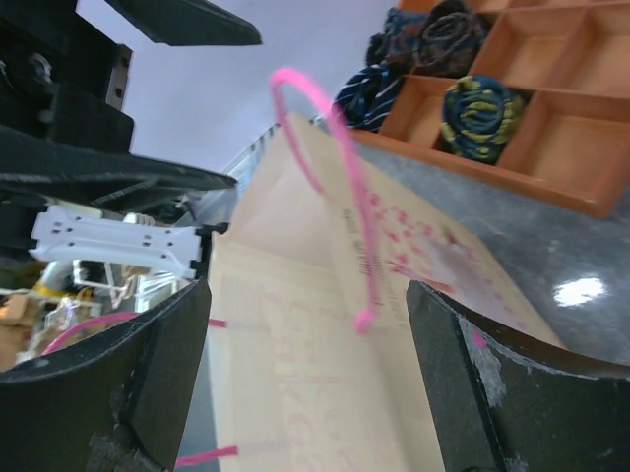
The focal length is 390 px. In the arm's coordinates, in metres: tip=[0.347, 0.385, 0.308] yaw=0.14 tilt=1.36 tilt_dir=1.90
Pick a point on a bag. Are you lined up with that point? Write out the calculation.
Bag: at (277, 418)
Where the gripper would land if it went straight down: (383, 313)
Gap right in the image ≈ -0.099 m
Gap up in the image ≈ -0.047 m
Image right, in the arm's axes = (cos(yaw), sin(yaw)) = (cos(0.14), sin(0.14)) = (0.990, 0.140)
Image up, in the arm's axes = (-sin(yaw), cos(yaw)) = (-0.140, 0.990)
Move = gap right × image right + gap up × image up = -0.099 × (0.990, 0.140) + (-0.047) × (-0.140, 0.990) = (-0.091, -0.060) m
New position = tip + move = (0.347, 0.385) + (-0.091, -0.060) = (0.256, 0.325) m
Distance to move = √((-0.091)² + (-0.060)²) = 0.109 m
Lined up (within 0.02 m)? 0.109 ≥ 0.02, so no
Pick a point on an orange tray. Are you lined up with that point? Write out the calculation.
Orange tray: at (558, 51)
Where the gripper would land if it went straight down: (383, 313)
Gap right in the image ≈ 0.101 m
Gap up in the image ≈ 0.302 m
Image right, in the arm's axes = (cos(yaw), sin(yaw)) = (cos(0.14), sin(0.14)) = (0.990, 0.140)
Image up, in the arm's axes = (-sin(yaw), cos(yaw)) = (-0.140, 0.990)
Move = gap right × image right + gap up × image up = 0.101 × (0.990, 0.140) + 0.302 × (-0.140, 0.990) = (0.058, 0.313) m
New position = tip + move = (0.347, 0.385) + (0.058, 0.313) = (0.405, 0.698) m
Distance to move = √(0.058² + 0.313²) = 0.318 m
Lined up (within 0.02 m)? 0.318 ≥ 0.02, so no
